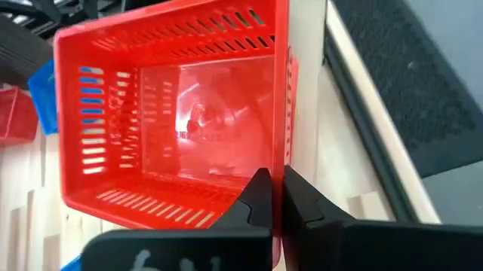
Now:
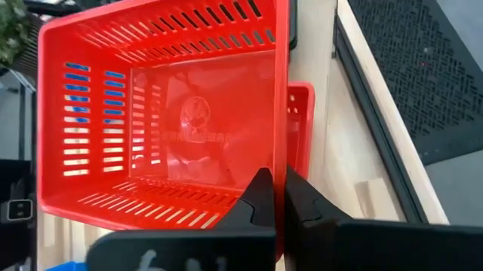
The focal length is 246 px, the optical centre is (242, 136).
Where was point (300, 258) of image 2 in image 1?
on the gripper
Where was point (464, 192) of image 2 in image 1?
[455, 206]
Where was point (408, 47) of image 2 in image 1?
[394, 61]
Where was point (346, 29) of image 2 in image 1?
[335, 39]
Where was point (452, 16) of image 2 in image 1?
[433, 33]
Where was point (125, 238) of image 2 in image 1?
on the gripper
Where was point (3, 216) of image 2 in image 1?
out of view
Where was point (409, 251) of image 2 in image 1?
on the gripper
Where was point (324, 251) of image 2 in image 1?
on the gripper
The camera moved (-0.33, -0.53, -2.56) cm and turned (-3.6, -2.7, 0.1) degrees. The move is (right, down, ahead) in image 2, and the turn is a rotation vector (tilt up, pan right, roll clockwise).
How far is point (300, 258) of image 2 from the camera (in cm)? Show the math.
Same point in image 1: it moves with the camera, so can't triangulate
Depth ≈ 6.4 cm
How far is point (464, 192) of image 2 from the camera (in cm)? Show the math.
Same point in image 1: (455, 206)
Lens distortion: small
Without the rotation = (455, 206) rotated by (3.6, 2.7, -0.1) degrees = (473, 192)
Disparity in x = 473 - 464 = 9 px, too small to triangulate
Depth ≈ 56.7 cm
